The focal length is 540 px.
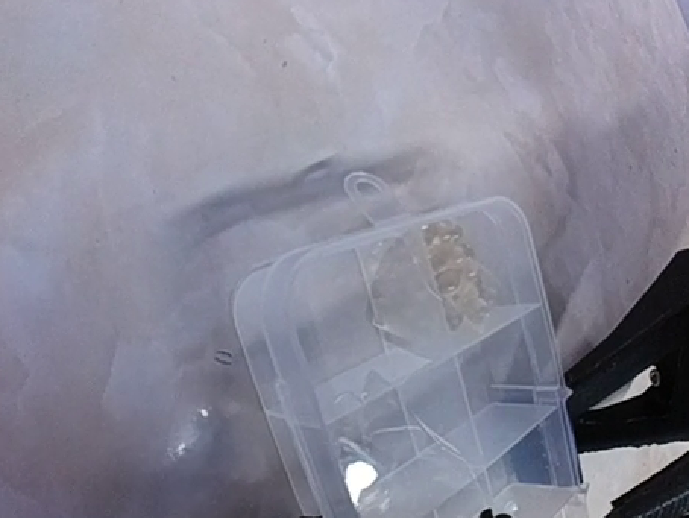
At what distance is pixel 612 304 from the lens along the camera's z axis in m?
0.181

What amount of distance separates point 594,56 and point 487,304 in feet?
0.471

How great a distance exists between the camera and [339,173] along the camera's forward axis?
0.374 ft

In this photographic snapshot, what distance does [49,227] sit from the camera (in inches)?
3.06

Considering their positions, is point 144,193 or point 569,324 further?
point 569,324

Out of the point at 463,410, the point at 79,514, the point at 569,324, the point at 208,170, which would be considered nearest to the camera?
the point at 79,514

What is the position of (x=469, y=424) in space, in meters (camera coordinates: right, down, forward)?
(0.029, 0.040, 0.122)

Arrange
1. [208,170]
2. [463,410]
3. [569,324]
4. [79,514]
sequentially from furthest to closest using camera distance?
[569,324]
[463,410]
[208,170]
[79,514]

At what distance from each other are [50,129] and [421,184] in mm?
84

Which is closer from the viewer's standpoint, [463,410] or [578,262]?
[463,410]

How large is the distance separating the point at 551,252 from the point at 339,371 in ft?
0.291

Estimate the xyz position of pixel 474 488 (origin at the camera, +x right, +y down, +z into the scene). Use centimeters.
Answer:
(3.1, 5.6, 12.0)

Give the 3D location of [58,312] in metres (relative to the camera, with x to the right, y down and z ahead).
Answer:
(-0.046, 0.008, 0.077)

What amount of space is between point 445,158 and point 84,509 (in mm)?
113

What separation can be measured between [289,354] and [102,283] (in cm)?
3.7

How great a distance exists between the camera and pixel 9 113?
0.246ft

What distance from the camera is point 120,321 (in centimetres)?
8.3

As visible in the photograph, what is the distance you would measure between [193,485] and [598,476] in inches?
5.64

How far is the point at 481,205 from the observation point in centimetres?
13.9

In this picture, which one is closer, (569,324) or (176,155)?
(176,155)

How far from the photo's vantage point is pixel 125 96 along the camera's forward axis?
0.088 meters

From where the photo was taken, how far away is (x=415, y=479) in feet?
0.361

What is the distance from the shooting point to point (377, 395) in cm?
10.8
